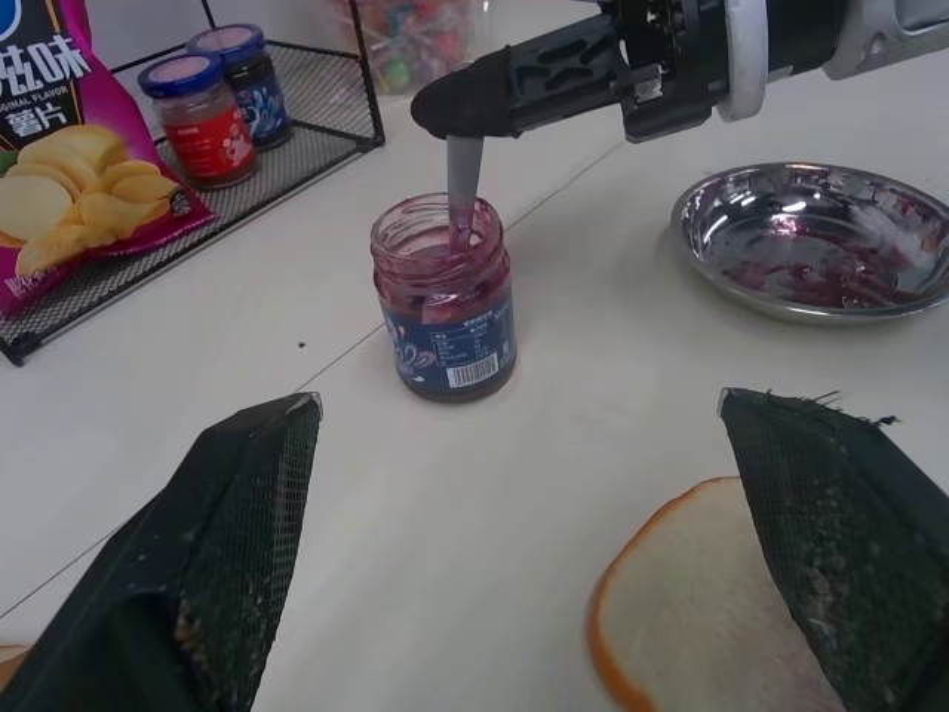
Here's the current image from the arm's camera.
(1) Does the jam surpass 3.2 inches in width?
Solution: no
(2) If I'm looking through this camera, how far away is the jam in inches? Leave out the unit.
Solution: 8.8
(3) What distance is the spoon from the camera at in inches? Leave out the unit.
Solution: 9.2
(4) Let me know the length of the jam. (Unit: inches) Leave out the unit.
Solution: 3.5
